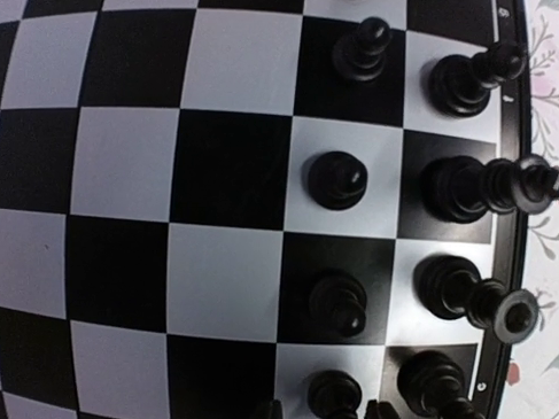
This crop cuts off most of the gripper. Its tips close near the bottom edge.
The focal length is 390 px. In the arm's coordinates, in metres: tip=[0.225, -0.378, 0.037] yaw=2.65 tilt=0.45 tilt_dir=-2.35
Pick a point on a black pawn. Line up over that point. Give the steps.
Black pawn: at (335, 396)
Spot straight below the gripper: (324, 414)
Error right in the picture ≈ 0.004 m
Error up in the picture ≈ 0.002 m
Picture right, in the arm's axes = (cos(yaw), sin(yaw)) = (cos(2.65), sin(2.65)) = (-0.882, 0.472)
Picture up, in the arm's axes = (-sin(yaw), cos(yaw)) = (-0.472, -0.882)
Move = error right × picture right + error up × picture up = 0.004 × (-0.882, 0.472) + 0.002 × (-0.472, -0.882) = (-0.004, 0.000) m
Target = tip + move = (0.225, -0.378) + (-0.004, 0.000) = (0.221, -0.378) m
Length of the move = √((-0.004)² + 0.000²) = 0.004 m
Lined up to begin with (within 0.02 m)? 0.004 < 0.02, so yes
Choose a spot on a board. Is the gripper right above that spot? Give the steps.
Board: at (152, 93)
Spot straight below the gripper: (324, 414)
Error right in the picture ≈ -0.047 m
Error up in the picture ≈ 0.087 m
Picture right, in the arm's axes = (cos(yaw), sin(yaw)) = (cos(2.65), sin(2.65)) = (-0.882, 0.472)
Picture up, in the arm's axes = (-sin(yaw), cos(yaw)) = (-0.472, -0.882)
Move = error right × picture right + error up × picture up = -0.047 × (-0.882, 0.472) + 0.087 × (-0.472, -0.882) = (0.000, -0.099) m
Target = tip + move = (0.225, -0.378) + (0.000, -0.099) = (0.225, -0.477) m
Length of the move = √(0.000² + (-0.099)²) = 0.099 m
Lined up (within 0.02 m)? 0.099 ≥ 0.02, so no
